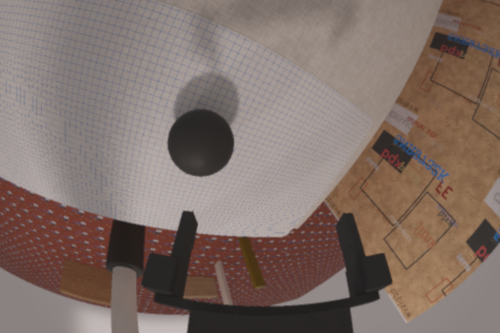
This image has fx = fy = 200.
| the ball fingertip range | 0.083m |
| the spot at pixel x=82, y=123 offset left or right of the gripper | 0.207m left |
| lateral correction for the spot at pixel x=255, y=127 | left |
